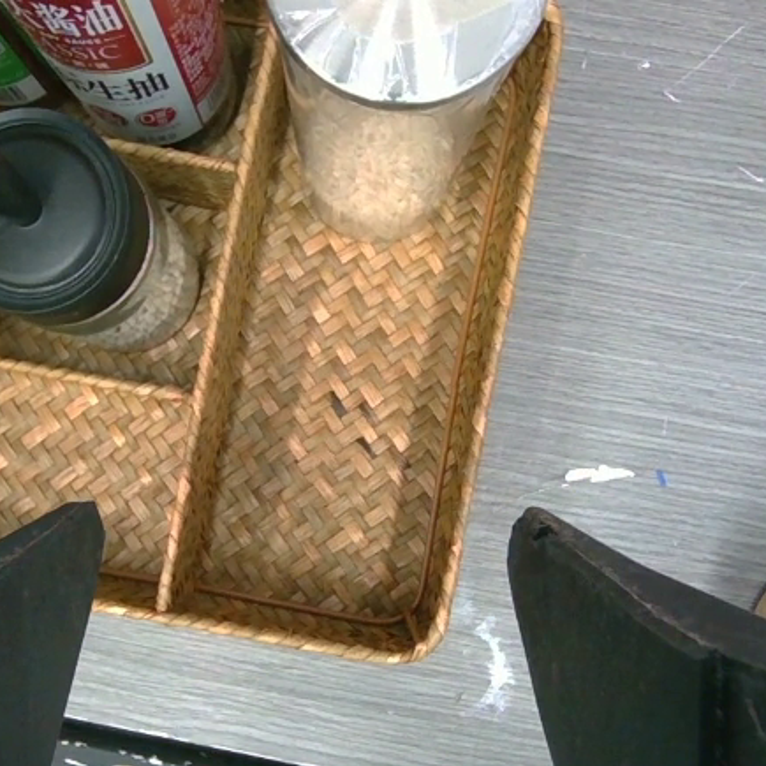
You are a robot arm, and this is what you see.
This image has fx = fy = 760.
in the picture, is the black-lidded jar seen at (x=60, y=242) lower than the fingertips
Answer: no
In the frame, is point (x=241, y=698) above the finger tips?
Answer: no
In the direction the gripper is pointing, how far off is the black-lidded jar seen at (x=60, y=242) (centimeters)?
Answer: 10.3
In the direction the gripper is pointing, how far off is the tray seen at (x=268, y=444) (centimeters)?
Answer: 12.7
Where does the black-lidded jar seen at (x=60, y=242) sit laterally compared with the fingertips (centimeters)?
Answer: left 7.0
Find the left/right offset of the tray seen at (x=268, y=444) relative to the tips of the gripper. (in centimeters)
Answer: left 1.6
